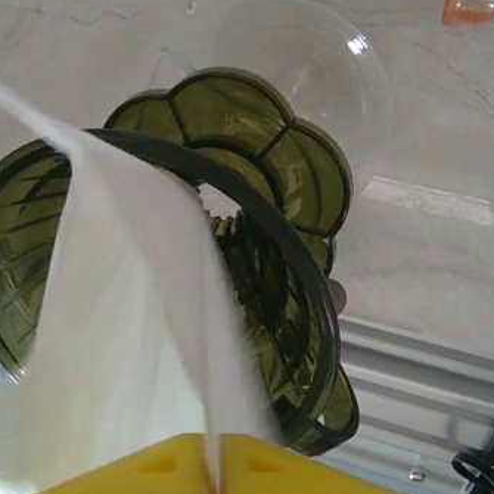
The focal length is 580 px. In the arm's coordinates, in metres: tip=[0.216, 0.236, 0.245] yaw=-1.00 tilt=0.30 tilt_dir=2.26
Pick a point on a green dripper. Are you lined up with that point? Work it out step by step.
Green dripper: at (289, 177)
Going straight down, the gripper lands at: (313, 183)
Gap right in the image ≈ -0.008 m
Gap up in the image ≈ 0.001 m
Image right, in the arm's axes = (cos(yaw), sin(yaw)) = (cos(-1.00), sin(-1.00)) = (0.540, -0.841)
Image up, in the arm's axes = (-sin(yaw), cos(yaw)) = (0.841, 0.540)
Move = gap right × image right + gap up × image up = -0.008 × (0.540, -0.841) + 0.001 × (0.841, 0.540) = (-0.003, 0.007) m
Goal = tip + move = (0.216, 0.236) + (-0.003, 0.007) = (0.213, 0.243) m
Distance to move = √((-0.003)² + 0.007²) = 0.008 m
Lined up (within 0.02 m)? 0.008 < 0.02, so yes
